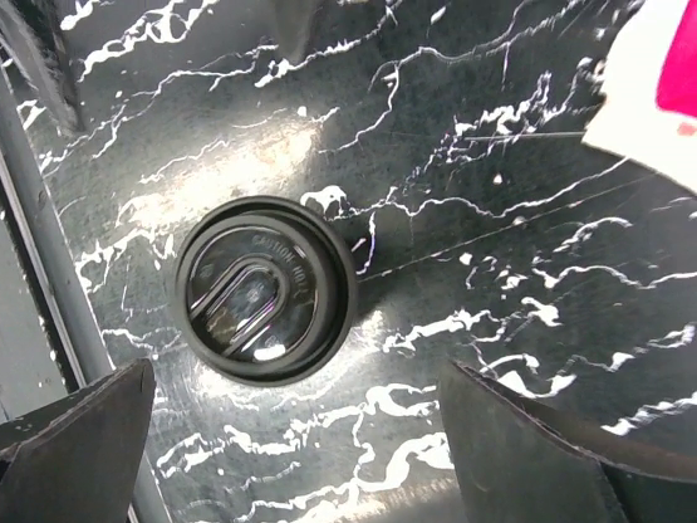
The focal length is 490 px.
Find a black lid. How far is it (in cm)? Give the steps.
Position in the image: (265, 283)
Opposite edges: (264, 198), (264, 384)
Apparent size = 384 - 198 = 186 px
True size ≈ 8.4 cm
Distance from the camera = focal length * true size / apparent size = 490 * 8.4 / 186 = 22.1 cm
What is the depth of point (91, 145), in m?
0.35
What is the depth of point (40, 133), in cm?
35.8
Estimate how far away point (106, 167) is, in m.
0.35
